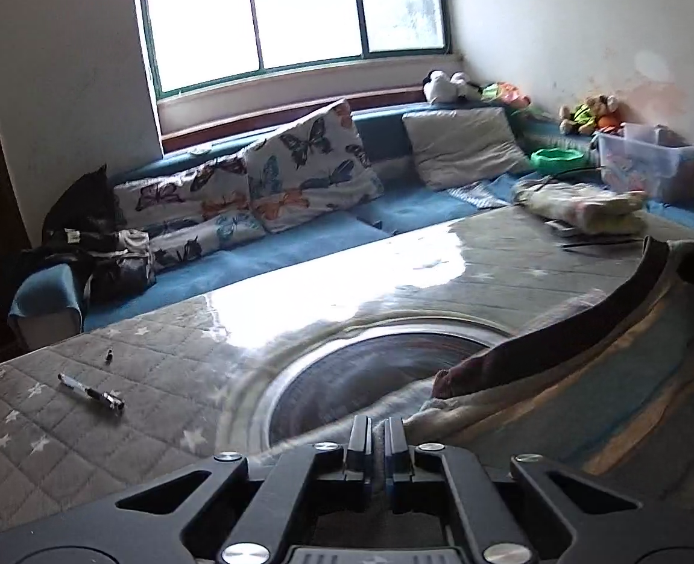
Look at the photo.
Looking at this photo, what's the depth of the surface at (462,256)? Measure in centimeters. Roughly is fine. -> Approx. 60 cm
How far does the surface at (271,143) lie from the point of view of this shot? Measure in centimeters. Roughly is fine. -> Approx. 191 cm
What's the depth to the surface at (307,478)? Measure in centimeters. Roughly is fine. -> Approx. 9 cm
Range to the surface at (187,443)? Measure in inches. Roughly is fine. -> Approx. 14 in
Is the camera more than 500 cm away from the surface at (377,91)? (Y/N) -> N
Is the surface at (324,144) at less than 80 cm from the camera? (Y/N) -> N
